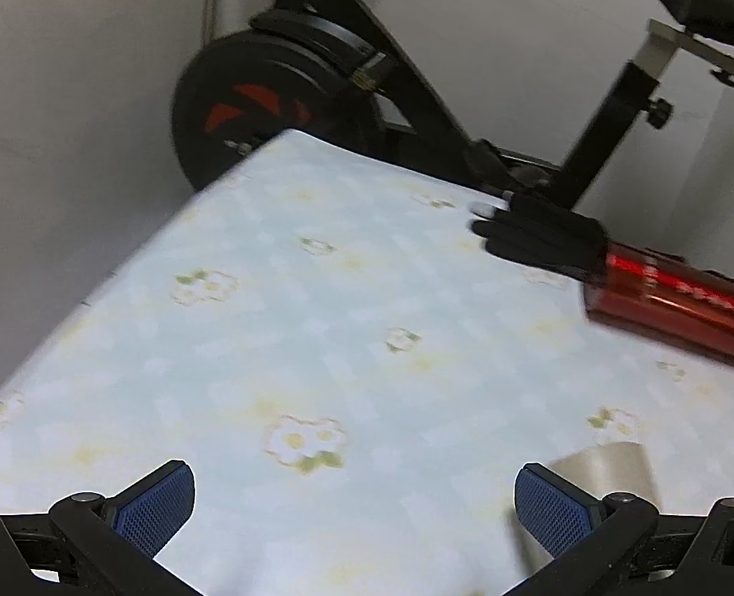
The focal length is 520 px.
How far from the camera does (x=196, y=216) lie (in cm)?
42.6

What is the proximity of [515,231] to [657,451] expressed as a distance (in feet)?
0.782

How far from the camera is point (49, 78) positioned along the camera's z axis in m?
0.711

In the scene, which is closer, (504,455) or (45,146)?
(504,455)

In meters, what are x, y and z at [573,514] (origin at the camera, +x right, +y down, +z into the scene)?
(0.047, 0.048, 0.102)

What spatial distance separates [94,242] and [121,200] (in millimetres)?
111

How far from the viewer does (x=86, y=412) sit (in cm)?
26.6

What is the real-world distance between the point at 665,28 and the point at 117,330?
82.8cm

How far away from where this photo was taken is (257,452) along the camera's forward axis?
0.266 m

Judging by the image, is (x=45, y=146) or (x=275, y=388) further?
(x=45, y=146)

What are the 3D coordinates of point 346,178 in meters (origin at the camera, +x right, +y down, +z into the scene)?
(-0.020, -0.120, 0.506)

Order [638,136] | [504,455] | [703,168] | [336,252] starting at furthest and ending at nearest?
[638,136]
[703,168]
[336,252]
[504,455]

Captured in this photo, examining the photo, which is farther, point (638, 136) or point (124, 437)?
point (638, 136)

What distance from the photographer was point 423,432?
292mm

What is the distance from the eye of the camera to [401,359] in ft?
1.094

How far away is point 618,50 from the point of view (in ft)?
2.914

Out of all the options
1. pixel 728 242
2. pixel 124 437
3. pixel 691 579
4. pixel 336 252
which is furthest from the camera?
pixel 728 242

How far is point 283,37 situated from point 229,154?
0.938 ft

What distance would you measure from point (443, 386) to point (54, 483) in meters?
0.241

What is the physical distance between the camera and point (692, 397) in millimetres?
344

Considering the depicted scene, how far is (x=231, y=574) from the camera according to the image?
0.696ft

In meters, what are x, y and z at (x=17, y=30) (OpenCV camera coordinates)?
(-0.548, -0.445, 0.598)

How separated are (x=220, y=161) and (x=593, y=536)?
3.518 feet
